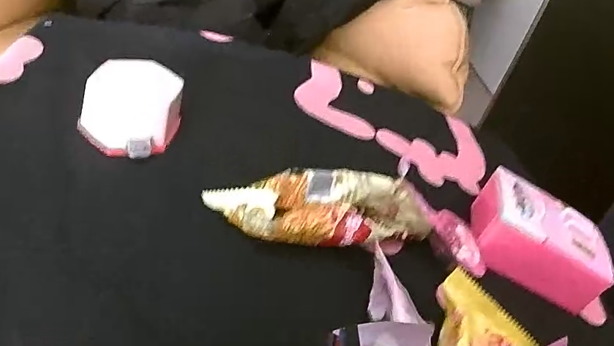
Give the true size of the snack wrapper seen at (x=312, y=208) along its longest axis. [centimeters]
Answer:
I'd guess 12.5cm.
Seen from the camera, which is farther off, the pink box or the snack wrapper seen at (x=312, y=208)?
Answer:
The pink box lies farther out.
